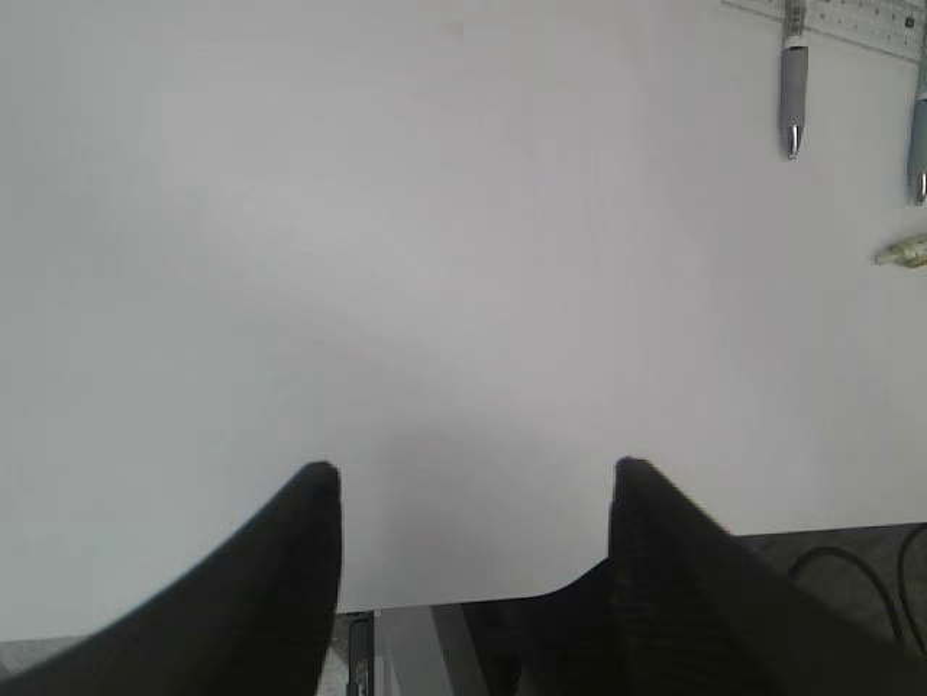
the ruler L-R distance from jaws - 0.214 metres to the right
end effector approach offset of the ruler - 0.309 metres
